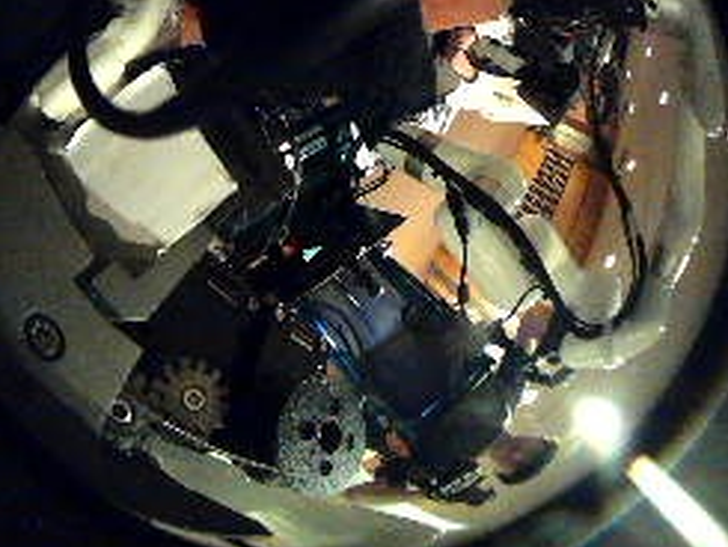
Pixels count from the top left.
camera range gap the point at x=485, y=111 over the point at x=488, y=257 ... 501 mm
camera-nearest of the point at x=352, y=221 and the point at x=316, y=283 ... The point at x=316, y=283
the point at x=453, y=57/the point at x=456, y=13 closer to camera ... The point at x=456, y=13
